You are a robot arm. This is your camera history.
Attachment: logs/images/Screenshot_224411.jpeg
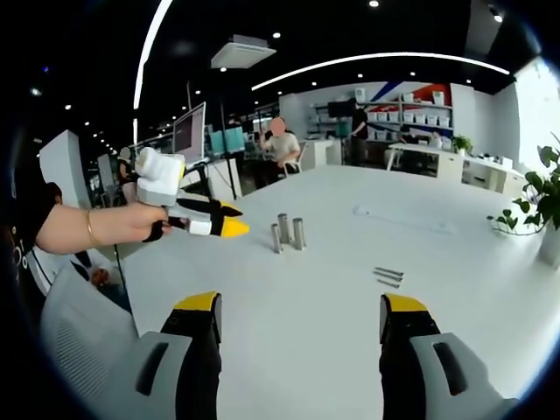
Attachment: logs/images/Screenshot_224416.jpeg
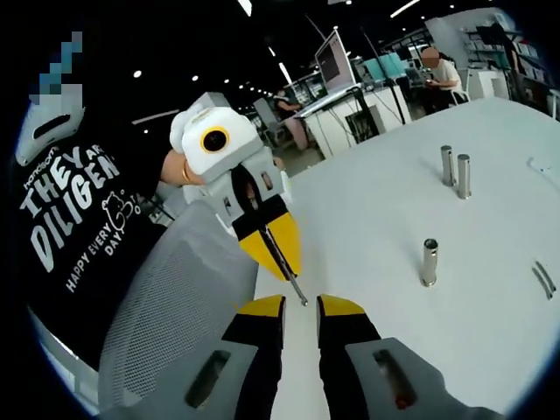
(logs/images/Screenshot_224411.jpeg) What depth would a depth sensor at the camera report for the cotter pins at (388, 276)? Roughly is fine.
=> Somewhere near 0.3 m.
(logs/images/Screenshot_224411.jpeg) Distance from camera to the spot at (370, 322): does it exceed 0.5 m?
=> Nope
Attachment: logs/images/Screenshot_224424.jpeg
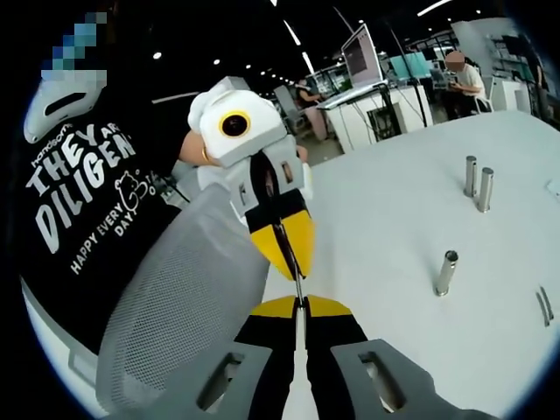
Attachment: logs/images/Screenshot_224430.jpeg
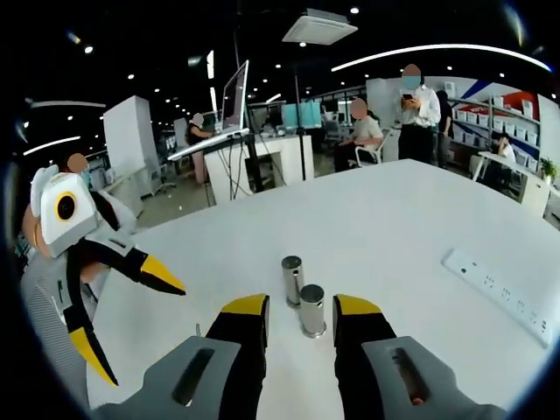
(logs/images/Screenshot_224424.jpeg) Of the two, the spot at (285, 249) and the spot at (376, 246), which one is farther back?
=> The spot at (376, 246) is the farther one.
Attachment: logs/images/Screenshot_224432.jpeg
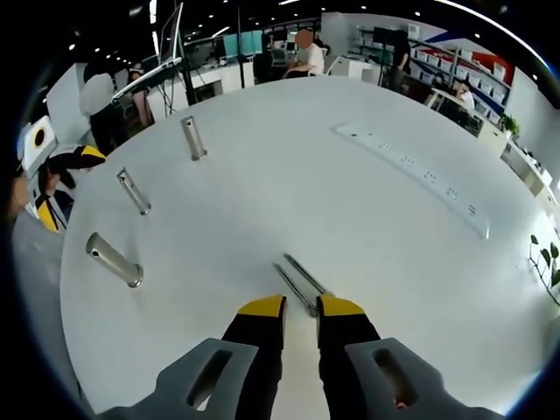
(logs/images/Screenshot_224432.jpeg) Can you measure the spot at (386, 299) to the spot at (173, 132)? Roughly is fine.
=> That's roughly 0.5 m.
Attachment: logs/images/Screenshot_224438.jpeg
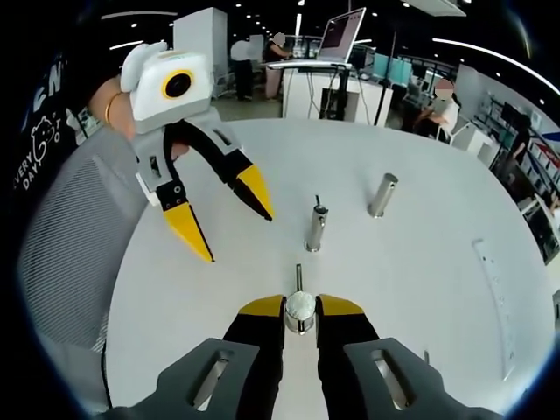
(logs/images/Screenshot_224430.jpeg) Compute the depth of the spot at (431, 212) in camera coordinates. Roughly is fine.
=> Around 0.3 m.
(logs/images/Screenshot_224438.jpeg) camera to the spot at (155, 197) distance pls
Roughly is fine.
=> Its depth is about 0.1 m.
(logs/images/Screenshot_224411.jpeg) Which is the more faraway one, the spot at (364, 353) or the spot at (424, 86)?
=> I think the spot at (424, 86).
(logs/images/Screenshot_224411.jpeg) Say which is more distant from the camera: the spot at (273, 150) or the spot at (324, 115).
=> The spot at (324, 115) is deeper.
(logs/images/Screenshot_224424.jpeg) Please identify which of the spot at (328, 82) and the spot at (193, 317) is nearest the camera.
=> The spot at (193, 317), I think.
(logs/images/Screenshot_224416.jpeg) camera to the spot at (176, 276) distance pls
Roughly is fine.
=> Maybe 0.2 m.
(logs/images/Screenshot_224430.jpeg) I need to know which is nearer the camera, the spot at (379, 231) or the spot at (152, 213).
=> The spot at (379, 231), I think.
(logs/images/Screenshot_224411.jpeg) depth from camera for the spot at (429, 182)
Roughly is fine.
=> 0.7 m or so.
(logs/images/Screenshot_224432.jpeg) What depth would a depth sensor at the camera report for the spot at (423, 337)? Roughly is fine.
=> It's about 0.1 m away.
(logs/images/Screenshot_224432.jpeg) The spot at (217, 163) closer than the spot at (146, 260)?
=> Nope
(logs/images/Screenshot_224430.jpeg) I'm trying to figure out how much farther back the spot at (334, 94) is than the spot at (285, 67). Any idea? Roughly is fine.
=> About 3.1 m further away.
